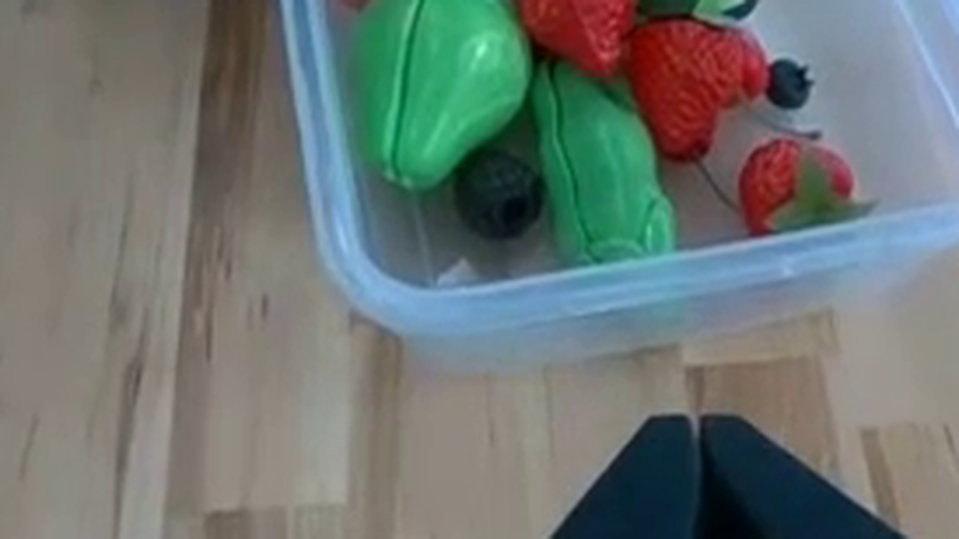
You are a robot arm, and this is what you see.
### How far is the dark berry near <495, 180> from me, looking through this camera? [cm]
roughly 32 cm

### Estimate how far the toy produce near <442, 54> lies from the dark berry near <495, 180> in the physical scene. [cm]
roughly 4 cm

